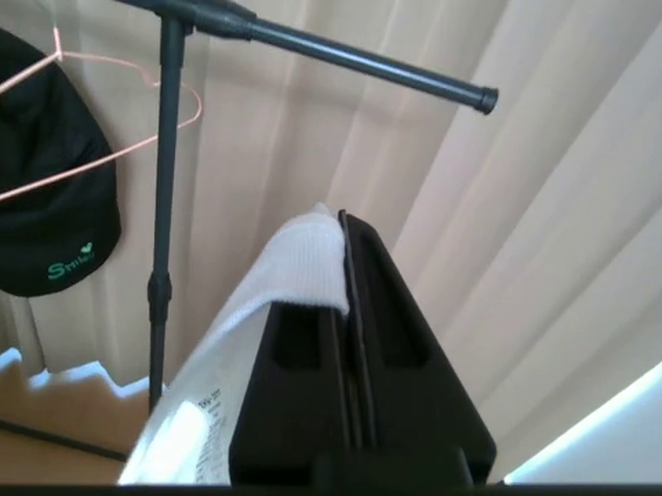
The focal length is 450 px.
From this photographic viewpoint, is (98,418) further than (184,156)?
Yes

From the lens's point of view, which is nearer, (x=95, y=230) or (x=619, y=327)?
(x=95, y=230)

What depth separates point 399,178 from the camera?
2.507 feet

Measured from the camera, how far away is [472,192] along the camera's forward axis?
30.08 inches

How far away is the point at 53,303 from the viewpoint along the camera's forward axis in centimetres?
106.0

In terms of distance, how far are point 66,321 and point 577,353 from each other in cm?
122.5

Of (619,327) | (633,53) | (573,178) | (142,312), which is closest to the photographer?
(633,53)

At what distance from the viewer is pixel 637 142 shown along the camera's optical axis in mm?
668

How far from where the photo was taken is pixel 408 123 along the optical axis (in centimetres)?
69.9

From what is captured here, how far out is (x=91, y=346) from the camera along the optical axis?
123.7 cm

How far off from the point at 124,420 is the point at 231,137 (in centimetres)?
94.6

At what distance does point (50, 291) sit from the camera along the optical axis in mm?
774

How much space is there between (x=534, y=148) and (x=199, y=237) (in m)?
0.613

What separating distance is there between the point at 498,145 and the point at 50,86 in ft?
2.134

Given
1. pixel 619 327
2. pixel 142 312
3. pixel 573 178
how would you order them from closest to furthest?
pixel 573 178
pixel 619 327
pixel 142 312

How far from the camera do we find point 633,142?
2.193 ft

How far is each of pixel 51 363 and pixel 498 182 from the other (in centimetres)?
123.5

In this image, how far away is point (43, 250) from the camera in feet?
2.296

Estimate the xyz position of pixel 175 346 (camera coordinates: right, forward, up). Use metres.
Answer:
(-0.410, 1.154, -0.261)

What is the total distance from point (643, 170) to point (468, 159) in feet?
0.824

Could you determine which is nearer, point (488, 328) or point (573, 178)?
point (573, 178)

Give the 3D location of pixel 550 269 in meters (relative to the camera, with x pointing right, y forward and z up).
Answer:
(0.403, 0.848, -0.040)

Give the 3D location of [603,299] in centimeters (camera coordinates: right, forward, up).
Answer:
(51.5, 87.8, -9.8)
